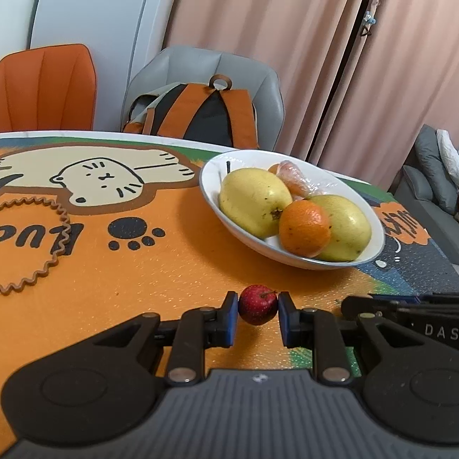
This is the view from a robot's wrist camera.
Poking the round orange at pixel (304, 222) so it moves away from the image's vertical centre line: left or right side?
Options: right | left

left

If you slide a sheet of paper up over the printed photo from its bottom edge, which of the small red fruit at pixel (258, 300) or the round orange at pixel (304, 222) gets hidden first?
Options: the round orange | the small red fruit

the small red fruit

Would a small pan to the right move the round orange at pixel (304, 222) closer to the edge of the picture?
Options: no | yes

no

